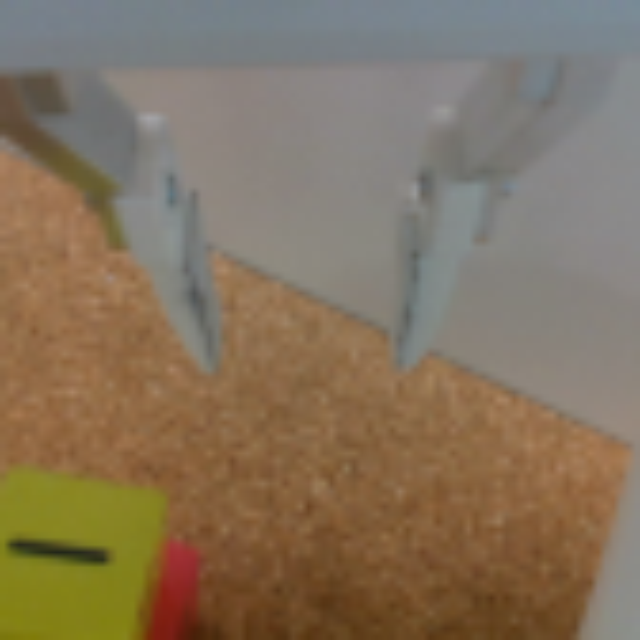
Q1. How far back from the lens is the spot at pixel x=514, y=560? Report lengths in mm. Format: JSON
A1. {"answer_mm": 249}

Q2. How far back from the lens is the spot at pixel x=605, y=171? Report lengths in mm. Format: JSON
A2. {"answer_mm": 285}

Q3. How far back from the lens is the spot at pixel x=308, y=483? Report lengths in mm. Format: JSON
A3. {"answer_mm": 256}

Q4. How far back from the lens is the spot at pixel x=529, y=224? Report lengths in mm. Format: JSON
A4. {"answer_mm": 291}

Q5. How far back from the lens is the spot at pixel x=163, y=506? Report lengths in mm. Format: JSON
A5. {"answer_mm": 169}

